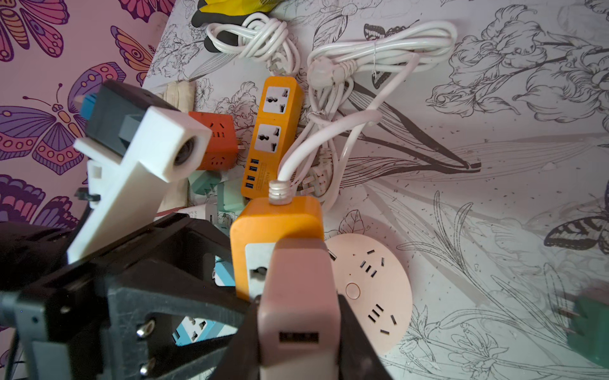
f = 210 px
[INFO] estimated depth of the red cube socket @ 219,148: 292 mm.
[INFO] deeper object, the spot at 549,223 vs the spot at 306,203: The spot at 549,223.
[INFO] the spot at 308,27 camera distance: 340 mm.
